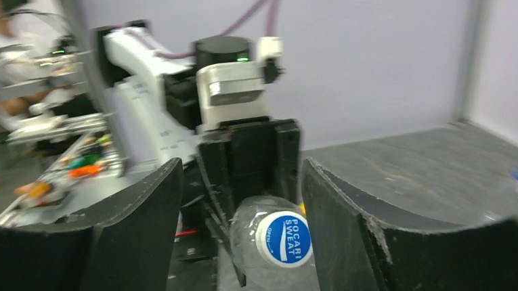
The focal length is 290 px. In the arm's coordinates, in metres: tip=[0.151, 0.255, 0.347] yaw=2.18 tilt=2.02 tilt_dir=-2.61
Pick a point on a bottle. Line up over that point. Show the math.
Bottle: at (271, 243)
Where the gripper would land: (254, 229)
Offset right in the image ≈ 0.009 m
Offset up in the image ≈ -0.016 m
Image right, in the arm's axes = (cos(yaw), sin(yaw)) = (cos(2.18), sin(2.18)) = (-0.572, 0.820)
Image up, in the arm's axes = (-sin(yaw), cos(yaw)) = (-0.820, -0.572)
Move = offset right * image right + offset up * image up = 0.009 * (-0.572, 0.820) + (-0.016) * (-0.820, -0.572) = (0.008, 0.017) m
Target = tip + move = (0.151, 0.255) + (0.008, 0.017) = (0.159, 0.272) m
Length of the move = sqrt(0.008^2 + 0.017^2) = 0.019 m
Lined up before moving (within 0.02 m)? 0.019 < 0.02, so yes
